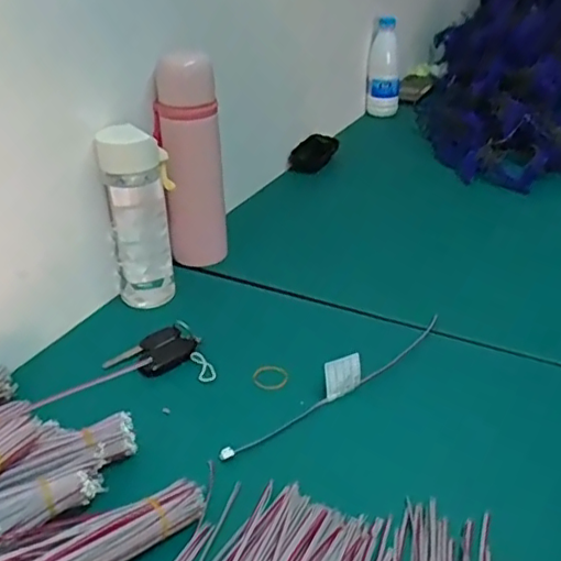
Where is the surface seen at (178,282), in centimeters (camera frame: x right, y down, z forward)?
(-11.5, 0.2, 73.1)

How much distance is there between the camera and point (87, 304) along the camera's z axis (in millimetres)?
671

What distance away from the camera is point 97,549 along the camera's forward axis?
40.3 centimetres

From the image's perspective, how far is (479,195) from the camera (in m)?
1.04

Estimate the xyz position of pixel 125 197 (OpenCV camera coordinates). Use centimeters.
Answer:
(-15.3, -8.2, 64.0)

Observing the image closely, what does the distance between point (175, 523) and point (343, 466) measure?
0.32 meters

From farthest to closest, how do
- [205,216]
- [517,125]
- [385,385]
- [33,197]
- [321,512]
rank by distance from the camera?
[517,125], [205,216], [385,385], [33,197], [321,512]

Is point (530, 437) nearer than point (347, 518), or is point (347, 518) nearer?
point (347, 518)

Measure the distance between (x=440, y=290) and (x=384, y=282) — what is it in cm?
12.2

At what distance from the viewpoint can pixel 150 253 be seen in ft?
2.29

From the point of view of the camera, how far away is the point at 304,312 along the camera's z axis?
2.194 ft

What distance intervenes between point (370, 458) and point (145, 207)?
1.202ft

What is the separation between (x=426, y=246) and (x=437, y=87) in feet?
1.06

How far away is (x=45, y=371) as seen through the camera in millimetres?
618

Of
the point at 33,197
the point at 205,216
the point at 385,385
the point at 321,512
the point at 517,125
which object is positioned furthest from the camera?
the point at 517,125

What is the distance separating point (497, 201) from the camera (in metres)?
1.06

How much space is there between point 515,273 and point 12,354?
1028 millimetres

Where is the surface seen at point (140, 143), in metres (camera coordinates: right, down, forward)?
(-0.134, -0.131, 0.619)

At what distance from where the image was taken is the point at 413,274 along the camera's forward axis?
1.36 metres

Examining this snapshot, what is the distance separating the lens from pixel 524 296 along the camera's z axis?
1.39 meters

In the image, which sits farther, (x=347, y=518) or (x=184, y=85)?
(x=184, y=85)

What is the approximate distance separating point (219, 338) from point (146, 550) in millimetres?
256

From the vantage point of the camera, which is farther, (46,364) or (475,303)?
(475,303)
